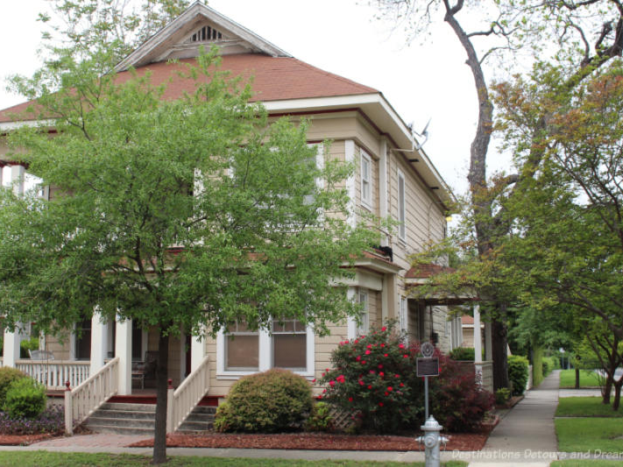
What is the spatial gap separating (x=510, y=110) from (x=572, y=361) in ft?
63.9

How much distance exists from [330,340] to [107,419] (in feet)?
17.0

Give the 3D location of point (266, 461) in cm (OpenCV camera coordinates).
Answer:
(-71, 360, 1080)

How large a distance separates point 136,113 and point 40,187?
201 centimetres

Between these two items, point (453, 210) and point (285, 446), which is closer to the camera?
point (285, 446)

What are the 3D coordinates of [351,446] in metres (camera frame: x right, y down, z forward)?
(0.71, 3.76, 12.09)

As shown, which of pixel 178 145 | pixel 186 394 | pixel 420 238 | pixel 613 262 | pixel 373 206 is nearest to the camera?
pixel 178 145

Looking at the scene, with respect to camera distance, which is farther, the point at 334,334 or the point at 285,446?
the point at 334,334

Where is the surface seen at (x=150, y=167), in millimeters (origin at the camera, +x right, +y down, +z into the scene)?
(-2194, -894, 9260)

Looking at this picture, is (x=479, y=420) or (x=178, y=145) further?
(x=479, y=420)

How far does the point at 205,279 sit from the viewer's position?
9187 mm

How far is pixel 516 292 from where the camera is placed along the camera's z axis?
44.1 ft

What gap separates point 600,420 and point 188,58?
14149mm

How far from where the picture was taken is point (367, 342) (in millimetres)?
13623

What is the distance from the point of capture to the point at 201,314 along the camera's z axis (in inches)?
397

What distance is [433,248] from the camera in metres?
16.9

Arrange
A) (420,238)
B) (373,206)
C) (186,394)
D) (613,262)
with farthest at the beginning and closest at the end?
(420,238)
(373,206)
(186,394)
(613,262)

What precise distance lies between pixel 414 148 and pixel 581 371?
3632cm

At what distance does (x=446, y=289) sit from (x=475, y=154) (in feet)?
27.3

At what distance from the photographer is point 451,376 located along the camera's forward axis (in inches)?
549

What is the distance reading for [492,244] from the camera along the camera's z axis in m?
16.2

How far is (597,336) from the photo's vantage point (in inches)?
762

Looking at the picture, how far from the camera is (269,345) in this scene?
595 inches
